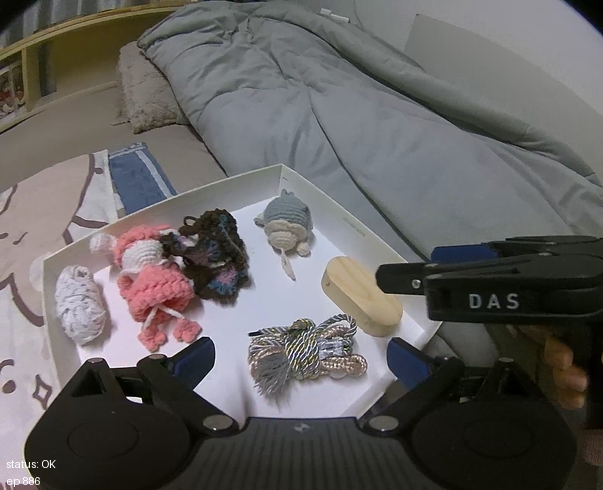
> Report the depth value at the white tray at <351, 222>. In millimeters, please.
304
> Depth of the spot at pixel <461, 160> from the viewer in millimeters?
277
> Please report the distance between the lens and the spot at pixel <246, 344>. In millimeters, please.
238
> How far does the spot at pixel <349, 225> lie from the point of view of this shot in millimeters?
307
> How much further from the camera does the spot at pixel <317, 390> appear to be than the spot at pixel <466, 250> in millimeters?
44
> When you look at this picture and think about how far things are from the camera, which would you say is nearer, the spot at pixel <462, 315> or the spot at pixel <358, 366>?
spot at pixel <462, 315>
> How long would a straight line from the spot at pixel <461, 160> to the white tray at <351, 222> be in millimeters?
161
